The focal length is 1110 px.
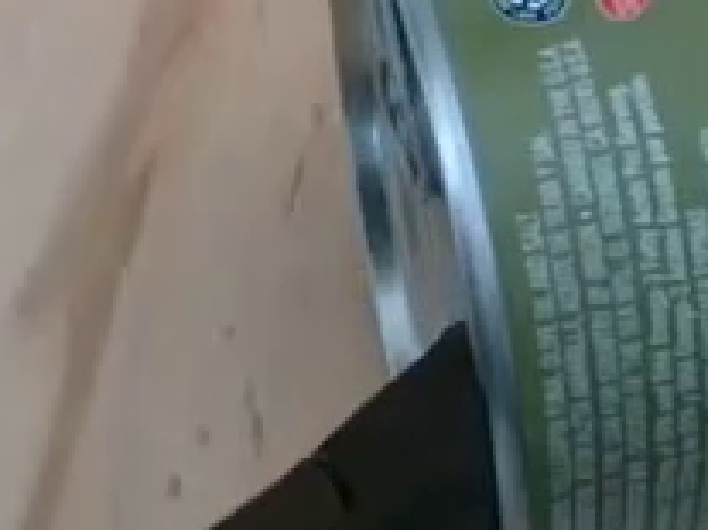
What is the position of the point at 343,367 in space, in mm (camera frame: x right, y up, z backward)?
(-1, -15, -170)

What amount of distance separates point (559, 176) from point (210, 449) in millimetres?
94

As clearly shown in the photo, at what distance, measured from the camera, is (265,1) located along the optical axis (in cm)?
19.5

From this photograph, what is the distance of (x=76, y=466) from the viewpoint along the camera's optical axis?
16.7 centimetres

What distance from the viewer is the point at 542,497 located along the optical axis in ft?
0.291

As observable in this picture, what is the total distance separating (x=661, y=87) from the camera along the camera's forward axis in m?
0.087

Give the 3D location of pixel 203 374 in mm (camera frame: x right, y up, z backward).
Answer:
(-21, -16, -171)

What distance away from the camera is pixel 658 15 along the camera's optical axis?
3.49 inches

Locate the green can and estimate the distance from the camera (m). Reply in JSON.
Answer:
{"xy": [627, 206], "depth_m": 0.085}

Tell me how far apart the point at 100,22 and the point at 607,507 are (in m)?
0.136

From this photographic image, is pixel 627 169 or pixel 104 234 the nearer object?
pixel 627 169

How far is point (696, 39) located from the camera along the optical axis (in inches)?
3.46

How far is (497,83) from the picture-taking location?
0.287 feet

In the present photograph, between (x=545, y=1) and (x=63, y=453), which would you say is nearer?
(x=545, y=1)

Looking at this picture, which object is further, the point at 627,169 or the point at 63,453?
the point at 63,453

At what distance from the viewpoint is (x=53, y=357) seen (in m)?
0.173

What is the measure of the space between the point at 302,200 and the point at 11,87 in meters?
0.051

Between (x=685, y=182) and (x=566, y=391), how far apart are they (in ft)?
0.063
